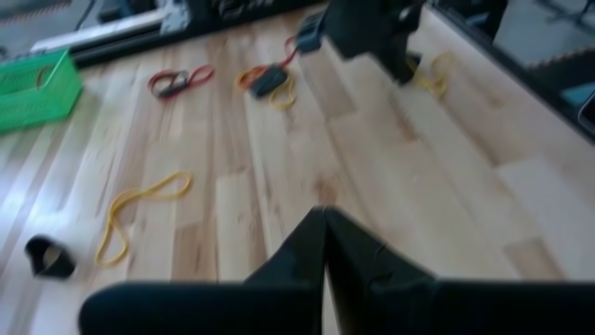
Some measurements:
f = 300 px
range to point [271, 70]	40.9 cm
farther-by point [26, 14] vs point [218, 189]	303.5 cm
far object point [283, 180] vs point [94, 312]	Point [283, 180]
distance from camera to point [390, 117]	33.9 cm
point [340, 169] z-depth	30.6 cm
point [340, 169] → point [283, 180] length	6.0 cm
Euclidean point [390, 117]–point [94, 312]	33.9 cm
